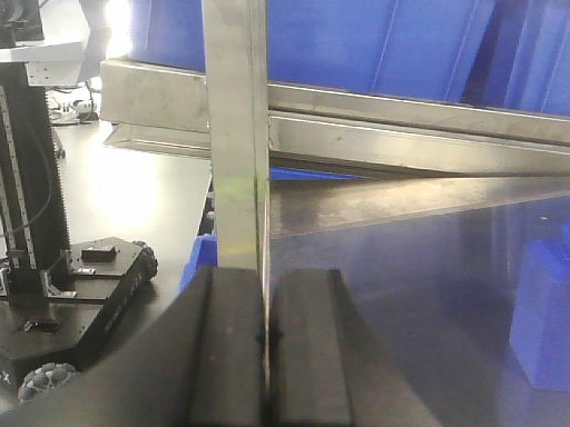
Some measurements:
Estimate the camera's range to the spot at <229, 298>.
~4.0 in.

how far the spot at <264, 360> from the spot at <65, 62>
~45.5 in.

Estimate depth: the tall column at <28, 179>.
~52.7 in.

